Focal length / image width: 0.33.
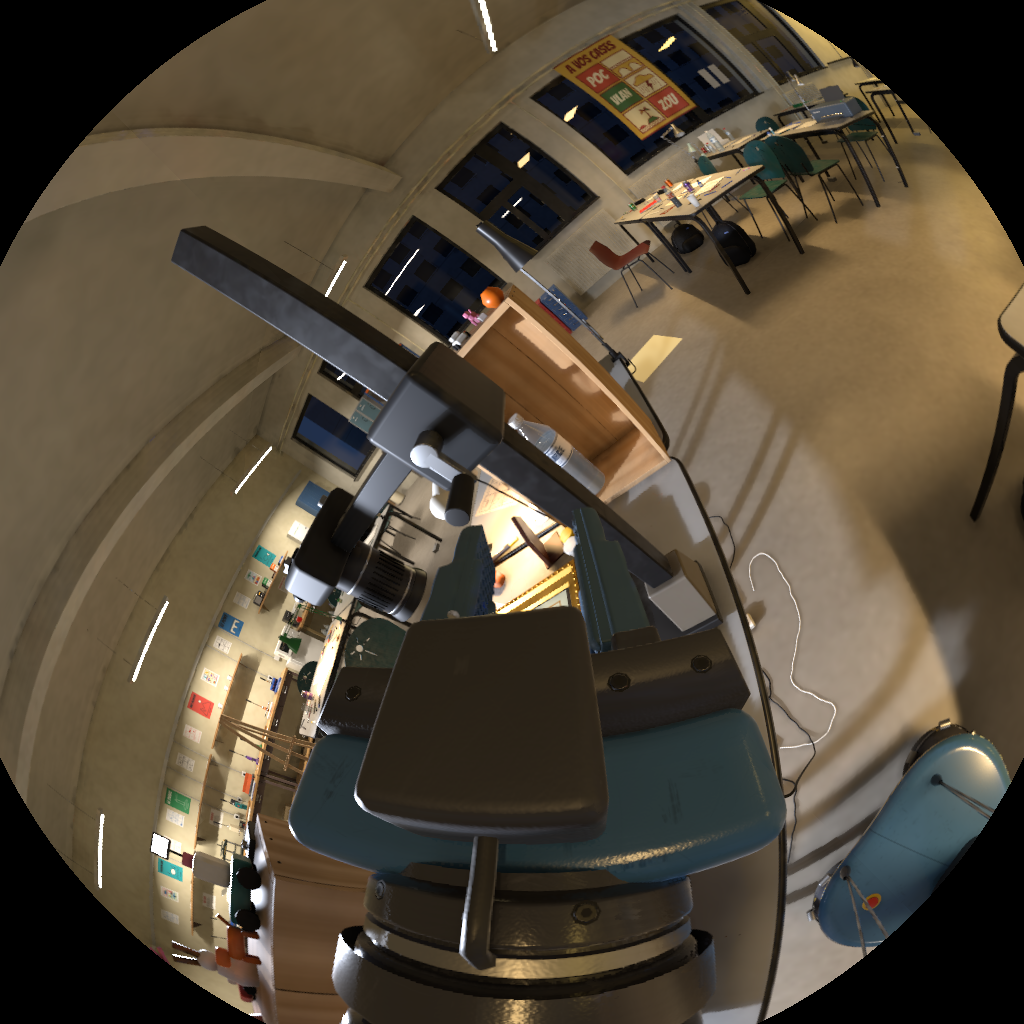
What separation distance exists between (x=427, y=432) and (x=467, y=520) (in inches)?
2.88

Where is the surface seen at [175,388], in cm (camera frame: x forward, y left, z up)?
(235.3, 382.4, 140.3)

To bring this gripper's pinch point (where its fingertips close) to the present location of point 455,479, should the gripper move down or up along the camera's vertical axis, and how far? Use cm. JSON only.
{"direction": "up", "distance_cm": 3.7}

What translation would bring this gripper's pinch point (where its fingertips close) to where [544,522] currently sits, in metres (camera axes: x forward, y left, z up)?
(0.852, -0.087, -0.017)

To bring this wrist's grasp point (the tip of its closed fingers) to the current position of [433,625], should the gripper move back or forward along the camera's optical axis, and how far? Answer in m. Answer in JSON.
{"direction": "back", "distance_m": 0.102}

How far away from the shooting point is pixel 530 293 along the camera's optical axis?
4.308 meters

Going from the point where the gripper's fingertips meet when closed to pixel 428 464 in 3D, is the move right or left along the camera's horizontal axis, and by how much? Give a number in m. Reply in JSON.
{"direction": "left", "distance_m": 0.069}

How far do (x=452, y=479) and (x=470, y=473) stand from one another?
1.4 cm

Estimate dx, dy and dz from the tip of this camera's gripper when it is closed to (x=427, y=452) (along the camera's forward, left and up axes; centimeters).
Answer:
(7.5, 6.9, 5.6)

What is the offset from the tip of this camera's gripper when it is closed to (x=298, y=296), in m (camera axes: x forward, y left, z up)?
(0.037, 0.177, 0.183)

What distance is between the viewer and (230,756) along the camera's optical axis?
2.992 metres

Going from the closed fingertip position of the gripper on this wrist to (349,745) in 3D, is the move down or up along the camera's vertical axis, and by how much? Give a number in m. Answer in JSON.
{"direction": "down", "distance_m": 0.035}

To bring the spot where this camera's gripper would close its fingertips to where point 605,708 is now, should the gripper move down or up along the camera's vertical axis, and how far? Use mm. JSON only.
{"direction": "down", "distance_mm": 23}

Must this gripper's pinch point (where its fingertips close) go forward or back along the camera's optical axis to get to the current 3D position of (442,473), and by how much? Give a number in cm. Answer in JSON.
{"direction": "forward", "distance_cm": 8.7}

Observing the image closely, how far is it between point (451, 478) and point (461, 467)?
0.43 inches

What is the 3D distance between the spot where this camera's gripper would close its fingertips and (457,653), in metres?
0.110

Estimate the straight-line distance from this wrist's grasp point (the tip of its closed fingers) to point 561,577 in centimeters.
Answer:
60.2

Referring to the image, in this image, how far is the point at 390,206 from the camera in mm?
3280

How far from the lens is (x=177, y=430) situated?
260.9 cm

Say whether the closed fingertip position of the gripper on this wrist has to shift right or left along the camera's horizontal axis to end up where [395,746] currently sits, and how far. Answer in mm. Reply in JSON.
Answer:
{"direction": "left", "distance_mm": 24}
